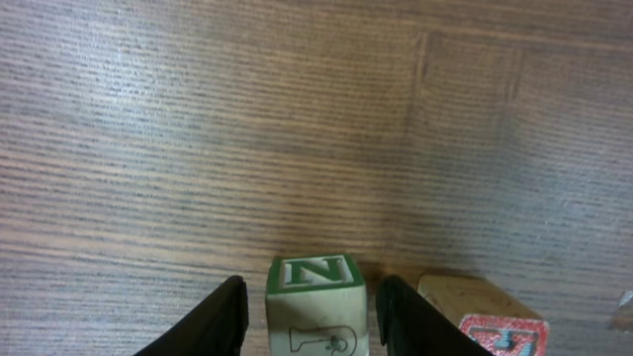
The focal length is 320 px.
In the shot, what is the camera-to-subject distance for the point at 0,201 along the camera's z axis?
0.366ft

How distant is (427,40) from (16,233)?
0.535 ft

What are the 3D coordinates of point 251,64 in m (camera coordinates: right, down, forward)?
(-0.023, -0.040, 0.113)

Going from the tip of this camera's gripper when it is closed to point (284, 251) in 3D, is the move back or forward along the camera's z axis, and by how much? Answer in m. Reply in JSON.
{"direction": "forward", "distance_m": 0.025}

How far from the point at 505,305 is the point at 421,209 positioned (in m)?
0.041

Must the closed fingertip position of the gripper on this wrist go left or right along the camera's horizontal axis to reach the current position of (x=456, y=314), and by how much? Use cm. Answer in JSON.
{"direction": "right", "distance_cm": 4.4}

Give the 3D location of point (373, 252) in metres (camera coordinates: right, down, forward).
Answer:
(0.021, 0.028, 0.123)

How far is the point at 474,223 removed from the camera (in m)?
0.125

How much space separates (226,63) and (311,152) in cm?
4.3

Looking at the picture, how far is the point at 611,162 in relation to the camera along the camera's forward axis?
12.7 centimetres

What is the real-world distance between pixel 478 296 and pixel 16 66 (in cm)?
17.6

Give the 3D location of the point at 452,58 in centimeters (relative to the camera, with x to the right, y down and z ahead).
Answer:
(5.0, -4.4, 11.8)

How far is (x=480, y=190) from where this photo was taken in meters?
0.124

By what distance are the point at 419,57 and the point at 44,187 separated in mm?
142

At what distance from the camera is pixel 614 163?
0.127 metres

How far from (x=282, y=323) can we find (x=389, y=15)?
10.9 cm

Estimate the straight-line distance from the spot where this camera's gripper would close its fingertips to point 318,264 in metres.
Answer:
0.016

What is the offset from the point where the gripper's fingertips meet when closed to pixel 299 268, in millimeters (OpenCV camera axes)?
(-5, -4, 12)

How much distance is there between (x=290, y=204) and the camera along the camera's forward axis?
0.119 m

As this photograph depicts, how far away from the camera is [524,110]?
0.401 ft

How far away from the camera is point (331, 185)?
0.391ft

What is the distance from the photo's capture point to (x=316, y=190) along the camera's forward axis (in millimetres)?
119
